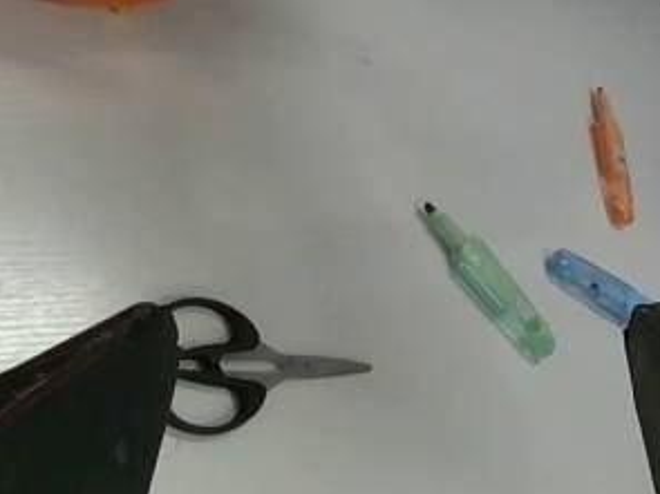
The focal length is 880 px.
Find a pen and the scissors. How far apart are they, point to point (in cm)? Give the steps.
Pen: at (475, 267), depth: about 49.8 cm
Scissors: at (200, 363), depth: about 36.6 cm
Difference across the image: about 12.6 cm
Depth difference = 49.8 - 36.6 = 13.2 cm
Distance = sqrt(difference across the image^2 + depth difference^2) = sqrt(12.6^2 + 13.2^2) = 18.2 cm
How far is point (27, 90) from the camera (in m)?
0.359
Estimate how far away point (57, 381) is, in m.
0.105
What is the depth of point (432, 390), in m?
0.454
